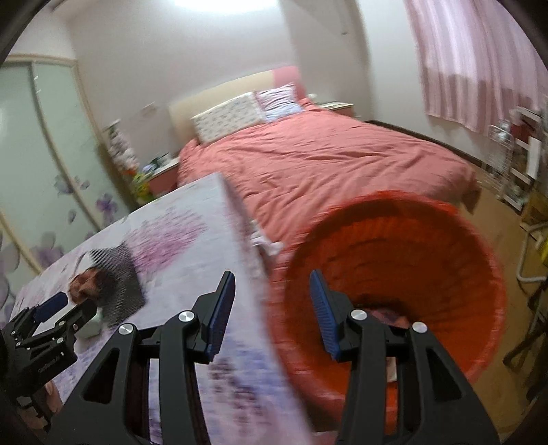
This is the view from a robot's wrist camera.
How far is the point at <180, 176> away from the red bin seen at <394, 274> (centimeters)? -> about 149.3 centimeters
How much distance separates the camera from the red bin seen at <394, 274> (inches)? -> about 12.5 inches
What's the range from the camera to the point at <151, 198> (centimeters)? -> about 203.8 centimeters
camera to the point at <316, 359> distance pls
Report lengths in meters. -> about 0.166 meters
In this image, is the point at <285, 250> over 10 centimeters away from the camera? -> yes
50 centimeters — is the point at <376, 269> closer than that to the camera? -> yes
